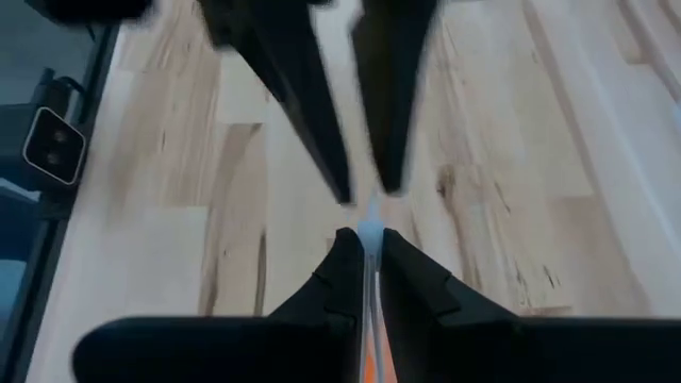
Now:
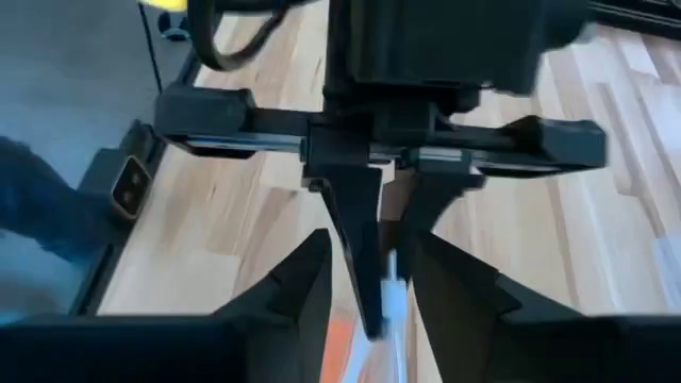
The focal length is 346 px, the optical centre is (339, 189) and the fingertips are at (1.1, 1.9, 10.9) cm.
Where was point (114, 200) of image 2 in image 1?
[33, 162]
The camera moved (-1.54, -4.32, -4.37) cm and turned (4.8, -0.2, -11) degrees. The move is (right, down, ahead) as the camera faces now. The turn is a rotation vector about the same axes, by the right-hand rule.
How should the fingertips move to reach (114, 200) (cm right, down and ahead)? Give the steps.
Same point in image 1: (33, 162)
Lens distortion: small
Corrected for the turn = (33, 162) rotated by (-4.8, 0.2, 11) degrees = (46, 134)
Shift in x = 46 - 114 = -68 px
Pixels from centre = 46 - 339 = -293 px
Depth = (focal length * move right - pixels from centre * move ahead) / shift = (346 * (-1.54) - (-293) * (-4.37)) / (-68) = (-532.84 - 1280.41) / (-68) = -1813.25 / (-68) = 26.7 cm
Right of the camera = (x - centre x) * depth / focal length = (114 - 339) * 26.7 / 346 = -17.4 cm
Down from the camera = (y - centre y) * depth / focal length = (200 - 189) * 26.7 / 346 = 0.8 cm
Offset = (right, down, depth) - fingertips = (-17.4, 0.8, 26.7) - (1.1, 1.9, 10.9) = (-18.5, -1.1, 15.8) cm
Would closing now pinch that exact spot? no
